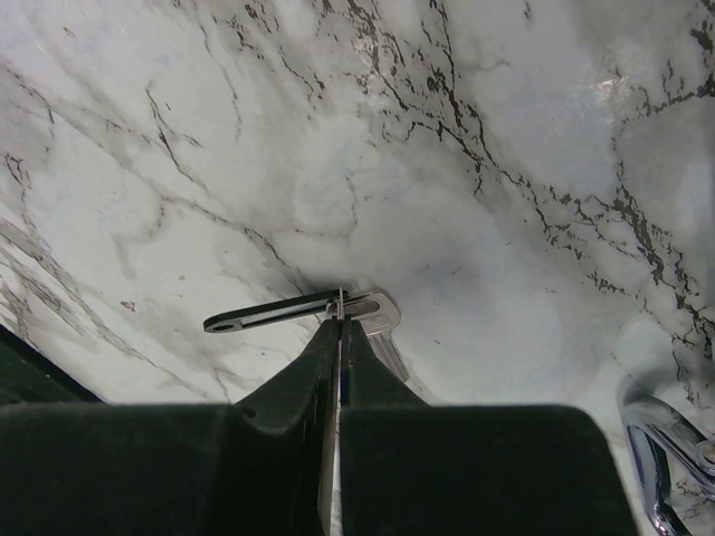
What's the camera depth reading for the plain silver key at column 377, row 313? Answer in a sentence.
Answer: The camera is separated from the plain silver key at column 377, row 313 by 156 millimeters.
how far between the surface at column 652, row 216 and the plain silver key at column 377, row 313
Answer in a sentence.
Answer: From the surface at column 652, row 216 to the plain silver key at column 377, row 313 it is 87 millimeters.
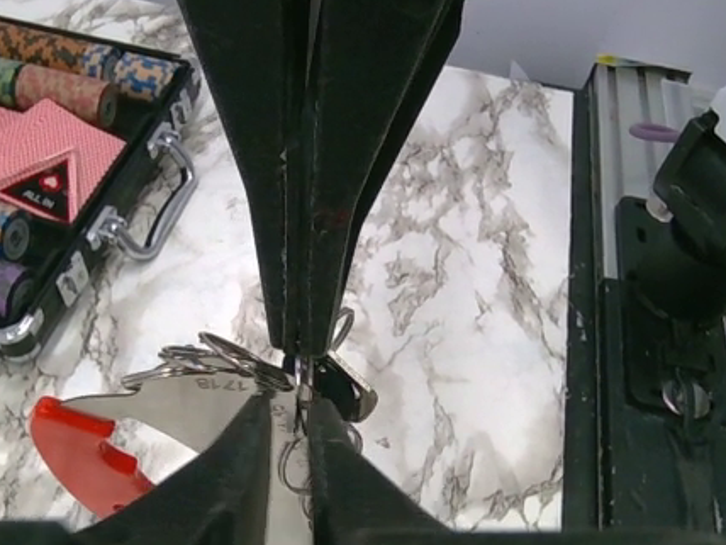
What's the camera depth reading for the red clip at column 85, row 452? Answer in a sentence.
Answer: The camera is separated from the red clip at column 85, row 452 by 173 millimeters.
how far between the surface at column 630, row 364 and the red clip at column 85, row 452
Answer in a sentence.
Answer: From the surface at column 630, row 364 to the red clip at column 85, row 452 it is 373 millimeters.
